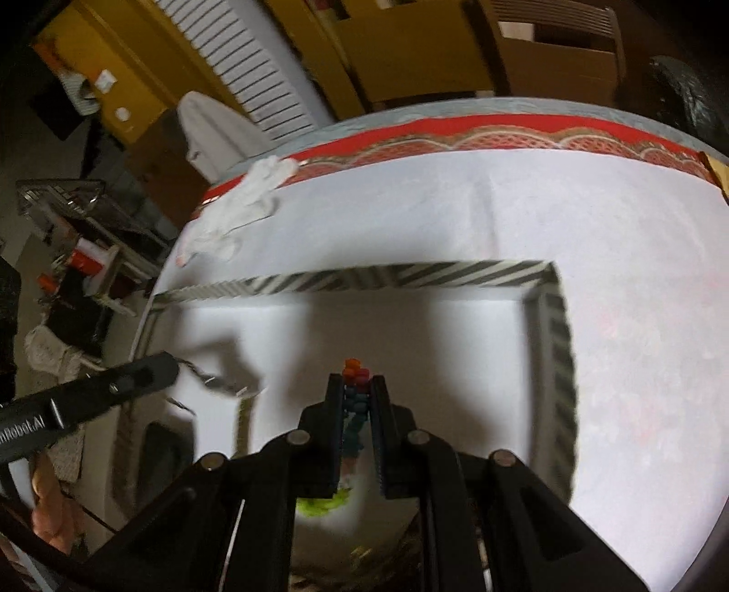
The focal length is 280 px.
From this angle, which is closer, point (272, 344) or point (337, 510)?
point (337, 510)

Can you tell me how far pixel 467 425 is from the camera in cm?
11.9

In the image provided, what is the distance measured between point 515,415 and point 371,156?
0.250 meters

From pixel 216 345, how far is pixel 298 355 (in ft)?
0.278

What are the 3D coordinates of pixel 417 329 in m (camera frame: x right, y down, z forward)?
(0.035, 0.010, 0.149)

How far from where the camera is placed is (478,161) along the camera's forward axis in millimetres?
190

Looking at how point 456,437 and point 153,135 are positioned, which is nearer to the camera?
point 456,437

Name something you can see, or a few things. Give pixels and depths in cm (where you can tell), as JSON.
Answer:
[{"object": "colourful bead bracelet", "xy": [356, 378]}, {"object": "tray", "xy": [401, 275], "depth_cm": 13.4}, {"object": "black pouch", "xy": [159, 460], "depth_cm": 15.0}]

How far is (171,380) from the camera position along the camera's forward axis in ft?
0.389

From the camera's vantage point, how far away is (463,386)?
12.7cm

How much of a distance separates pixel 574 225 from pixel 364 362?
0.167m

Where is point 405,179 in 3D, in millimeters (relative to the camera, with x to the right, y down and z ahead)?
(44, -110, 211)

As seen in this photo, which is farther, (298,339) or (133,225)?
(133,225)

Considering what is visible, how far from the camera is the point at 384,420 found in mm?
88

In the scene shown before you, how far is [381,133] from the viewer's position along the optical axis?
0.261m

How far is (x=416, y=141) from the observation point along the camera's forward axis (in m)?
0.231

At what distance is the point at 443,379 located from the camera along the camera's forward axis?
0.133 metres

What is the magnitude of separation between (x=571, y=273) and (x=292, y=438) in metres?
0.167
